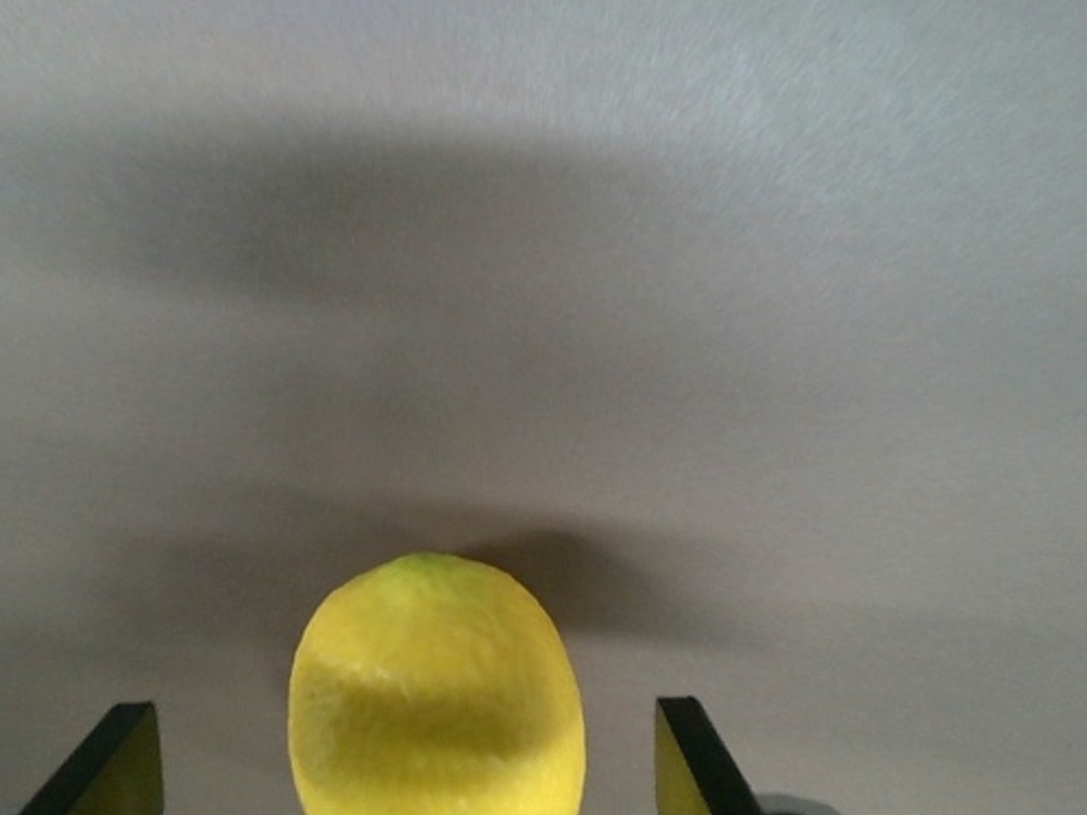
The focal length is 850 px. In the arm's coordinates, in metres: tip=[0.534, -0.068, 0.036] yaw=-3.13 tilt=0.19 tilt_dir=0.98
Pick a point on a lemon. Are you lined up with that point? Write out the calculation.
Lemon: at (438, 726)
Going straight down, the gripper lands at: (409, 709)
Offset right in the image ≈ 0.008 m
Offset up in the image ≈ 0.007 m (measured parallel to the ground, though from here the point appears below the landing spot)
Image right, in the arm's axes = (cos(yaw), sin(yaw)) = (cos(-3.13), sin(-3.13)) = (-1.000, -0.012)
Image up, in the arm's axes = (-sin(yaw), cos(yaw)) = (0.012, -1.000)
Move = offset right × image right + offset up × image up = 0.008 × (-1.000, -0.012) + 0.007 × (0.012, -1.000) = (-0.008, -0.007) m
Target = tip + move = (0.534, -0.068) + (-0.008, -0.007) = (0.526, -0.075) m
Distance to move = √((-0.008)² + (-0.007)²) = 0.011 m
Lined up (within 0.02 m)? 0.011 < 0.02, so yes
